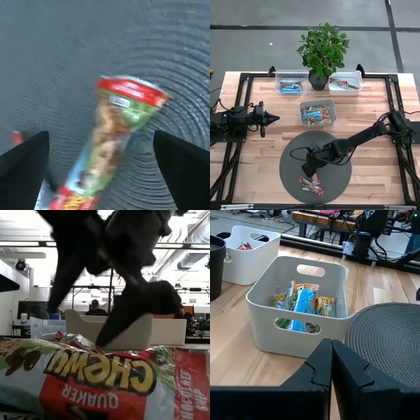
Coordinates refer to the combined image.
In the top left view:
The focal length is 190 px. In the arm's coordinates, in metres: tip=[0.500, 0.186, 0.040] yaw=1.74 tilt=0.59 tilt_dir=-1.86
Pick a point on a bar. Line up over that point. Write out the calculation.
Bar: pixel (119, 117)
Spot straight below the gripper: (105, 135)
Offset right in the image ≈ 0.008 m
Offset up in the image ≈ 0.013 m
Image right, in the arm's axes = (cos(yaw), sin(yaw)) = (cos(1.74), sin(1.74)) = (-0.168, 0.986)
Image up, in the arm's axes = (-sin(yaw), cos(yaw)) = (-0.986, -0.168)
Move = offset right × image right + offset up × image up = 0.008 × (-0.168, 0.986) + 0.013 × (-0.986, -0.168) = (-0.014, 0.006) m
Target = tip + move = (0.500, 0.186) + (-0.014, 0.006) = (0.486, 0.192) m
Distance to move = √((-0.014)² + 0.006²) = 0.015 m
Lined up before the move (within 0.02 m)? 0.015 < 0.02, so yes
